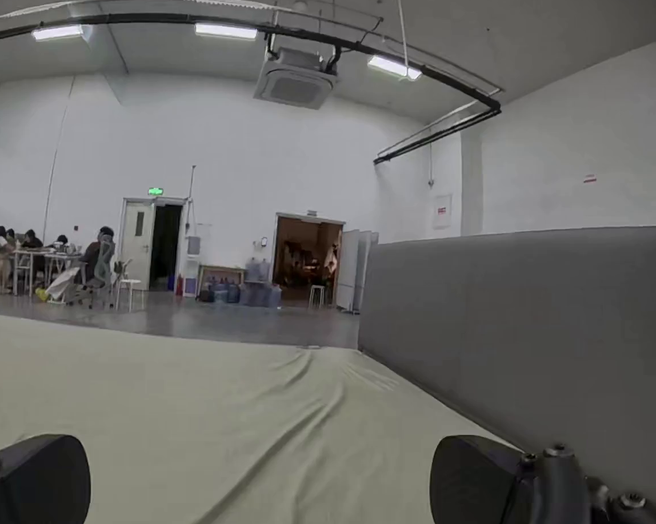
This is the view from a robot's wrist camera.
What's the depth of point x=149, y=154 in this frame?
a. 14 ft b. 21 ft c. 30 ft
b
What is the distance between the camera and point x=491, y=172?
a. 47 ft b. 12 ft c. 24 ft d. 93 ft
c
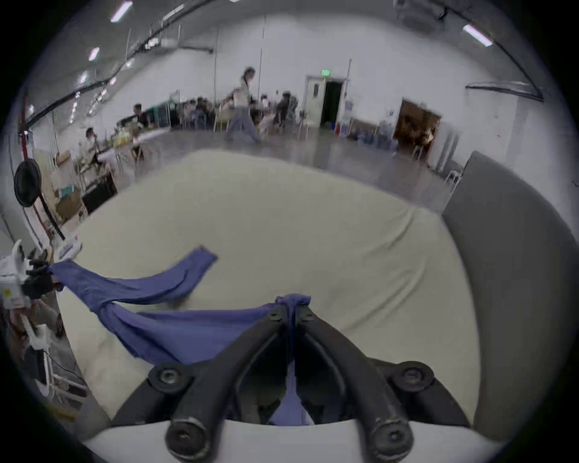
What's the depth of point x=341, y=188 in this frame?
a. 2 ft b. 3 ft c. 6 ft d. 1 ft
b
What is the distance between the camera and point x=209, y=189 in feet?
3 ft
